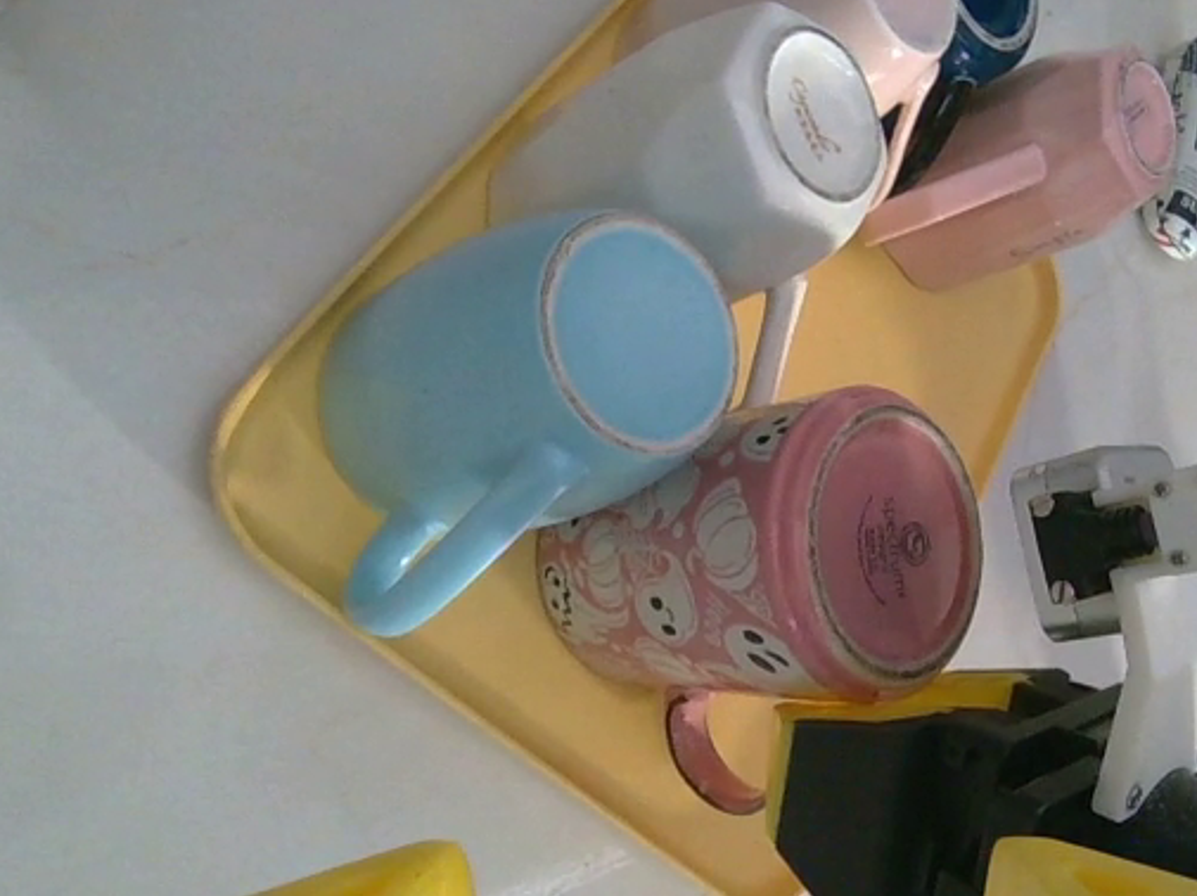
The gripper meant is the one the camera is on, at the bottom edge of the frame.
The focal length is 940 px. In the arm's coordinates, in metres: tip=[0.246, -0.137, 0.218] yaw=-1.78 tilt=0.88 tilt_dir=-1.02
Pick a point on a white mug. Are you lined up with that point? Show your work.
White mug: pixel (738, 114)
Going straight down, the gripper lands at: (232, 739)
Gap right in the picture ≈ 0.083 m
Gap up in the picture ≈ 0.155 m
Picture right, in the arm's axes = (cos(yaw), sin(yaw)) = (cos(-1.78), sin(-1.78)) = (-0.208, -0.978)
Picture up, in the arm's axes = (-sin(yaw), cos(yaw)) = (0.978, -0.208)
Move = gap right × picture right + gap up × picture up = 0.083 × (-0.208, -0.978) + 0.155 × (0.978, -0.208) = (0.134, -0.113) m
Target = tip + move = (0.246, -0.137) + (0.134, -0.113) = (0.380, -0.250) m
Distance to move = √(0.134² + (-0.113)²) = 0.175 m
Lined up (within 0.02 m)? 0.175 ≥ 0.02, so no
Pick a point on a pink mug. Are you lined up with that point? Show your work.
Pink mug: pixel (762, 565)
Going straight down, the gripper lands at: (232, 739)
Gap right in the picture ≈ 0.084 m
Gap up in the picture ≈ 0.041 m
Picture right, in the arm's axes = (cos(yaw), sin(yaw)) = (cos(-1.78), sin(-1.78)) = (-0.208, -0.978)
Picture up, in the arm's axes = (-sin(yaw), cos(yaw)) = (0.978, -0.208)
Move = gap right × picture right + gap up × picture up = 0.084 × (-0.208, -0.978) + 0.041 × (0.978, -0.208) = (0.023, -0.091) m
Target = tip + move = (0.246, -0.137) + (0.023, -0.091) = (0.269, -0.228) m
Distance to move = √(0.023² + (-0.091)²) = 0.094 m
Lined up (within 0.02 m)? 0.094 ≥ 0.02, so no
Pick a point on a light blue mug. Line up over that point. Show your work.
Light blue mug: pixel (525, 375)
Going straight down, the gripper lands at: (232, 739)
Gap right in the picture ≈ 0.033 m
Gap up in the picture ≈ 0.083 m
Picture right, in the arm's axes = (cos(yaw), sin(yaw)) = (cos(-1.78), sin(-1.78)) = (-0.208, -0.978)
Picture up, in the arm's axes = (-sin(yaw), cos(yaw)) = (0.978, -0.208)
Move = gap right × picture right + gap up × picture up = 0.033 × (-0.208, -0.978) + 0.083 × (0.978, -0.208) = (0.074, -0.050) m
Target = tip + move = (0.246, -0.137) + (0.074, -0.050) = (0.320, -0.187) m
Distance to move = √(0.074² + (-0.050)²) = 0.089 m
Lined up before the move (within 0.02 m)? 0.089 ≥ 0.02, so no
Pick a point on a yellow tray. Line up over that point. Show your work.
Yellow tray: pixel (975, 375)
Going straight down, the gripper lands at: (232, 739)
Gap right in the picture ≈ 0.338 m
Gap up in the picture ≈ 0.158 m
Picture right, in the arm's axes = (cos(yaw), sin(yaw)) = (cos(-1.78), sin(-1.78)) = (-0.208, -0.978)
Picture up, in the arm's axes = (-sin(yaw), cos(yaw)) = (0.978, -0.208)
Move = gap right × picture right + gap up × picture up = 0.338 × (-0.208, -0.978) + 0.158 × (0.978, -0.208) = (0.084, -0.363) m
Target = tip + move = (0.246, -0.137) + (0.084, -0.363) = (0.330, -0.500) m
Distance to move = √(0.084² + (-0.363)²) = 0.373 m
Lined up before the move (within 0.02 m)? 0.373 ≥ 0.02, so no
